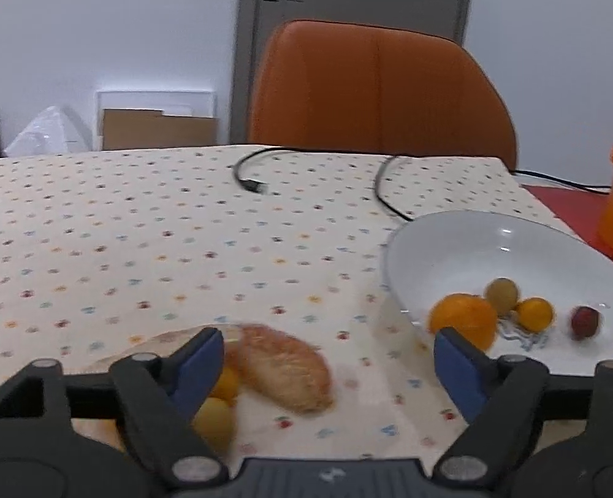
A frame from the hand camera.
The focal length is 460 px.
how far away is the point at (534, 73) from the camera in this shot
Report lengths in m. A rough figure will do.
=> Somewhere near 1.19 metres.
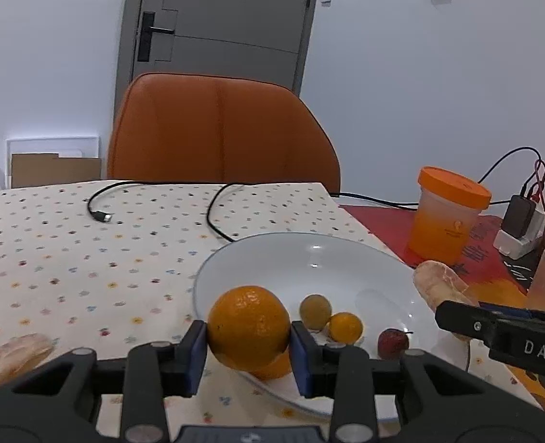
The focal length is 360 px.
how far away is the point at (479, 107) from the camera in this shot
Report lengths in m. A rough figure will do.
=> Somewhere near 0.80 metres.
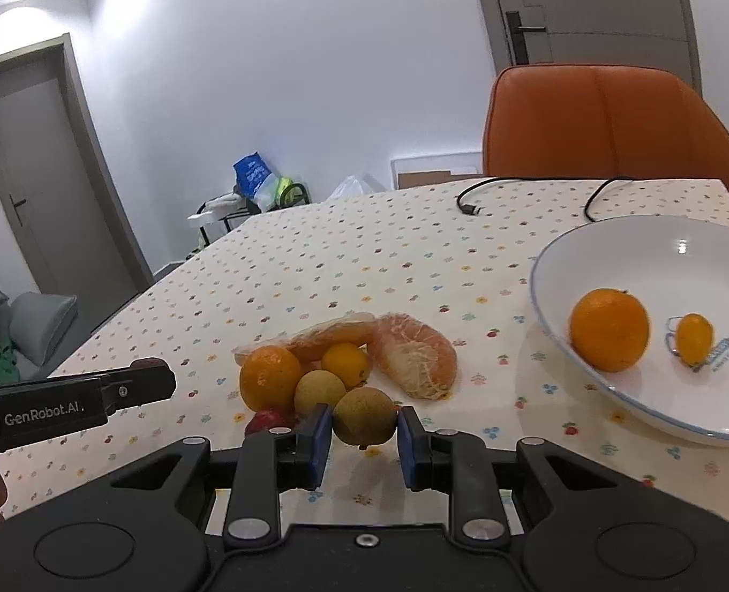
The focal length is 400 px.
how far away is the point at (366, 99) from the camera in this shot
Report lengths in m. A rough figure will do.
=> Somewhere near 1.61 metres.
